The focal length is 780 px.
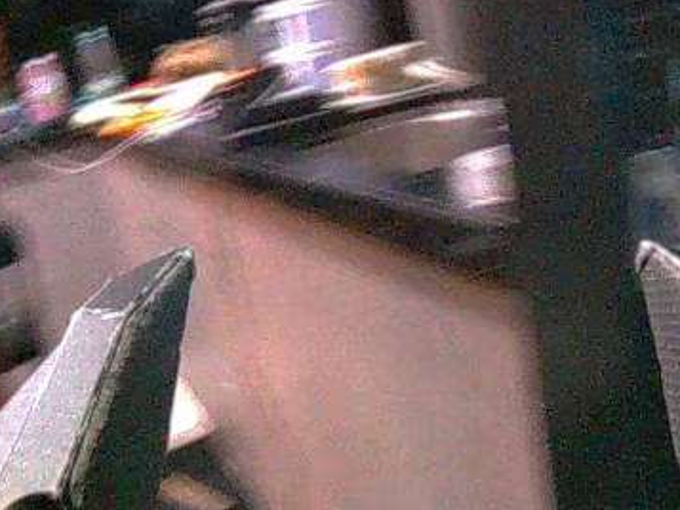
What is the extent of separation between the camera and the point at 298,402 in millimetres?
956

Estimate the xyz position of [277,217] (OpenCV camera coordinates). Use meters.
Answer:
(-0.072, -0.044, 0.877)

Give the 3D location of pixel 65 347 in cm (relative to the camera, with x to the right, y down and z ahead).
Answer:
(-2.9, 0.9, 8.1)

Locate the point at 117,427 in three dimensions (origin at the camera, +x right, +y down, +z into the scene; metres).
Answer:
(-0.023, 0.017, 0.080)

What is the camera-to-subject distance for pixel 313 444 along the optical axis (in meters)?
0.949

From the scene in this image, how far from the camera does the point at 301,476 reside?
3.272 feet

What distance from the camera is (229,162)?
0.956 m

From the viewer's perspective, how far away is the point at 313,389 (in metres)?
0.915

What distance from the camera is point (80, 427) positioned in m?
0.074

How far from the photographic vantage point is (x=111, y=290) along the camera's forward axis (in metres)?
0.092

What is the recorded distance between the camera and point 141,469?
0.291ft

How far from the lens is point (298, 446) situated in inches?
38.90
